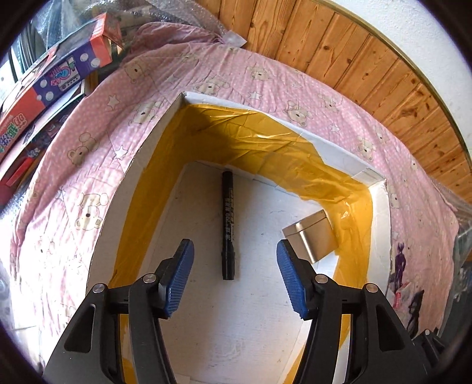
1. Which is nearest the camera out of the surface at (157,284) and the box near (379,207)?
The surface at (157,284).
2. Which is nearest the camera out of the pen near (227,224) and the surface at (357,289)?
The surface at (357,289).
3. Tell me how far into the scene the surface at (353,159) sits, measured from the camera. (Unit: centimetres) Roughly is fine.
14 cm.
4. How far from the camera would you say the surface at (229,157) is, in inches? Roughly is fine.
8 in.
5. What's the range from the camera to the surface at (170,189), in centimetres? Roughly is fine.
20 cm.
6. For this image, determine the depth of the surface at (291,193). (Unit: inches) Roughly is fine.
10 in.
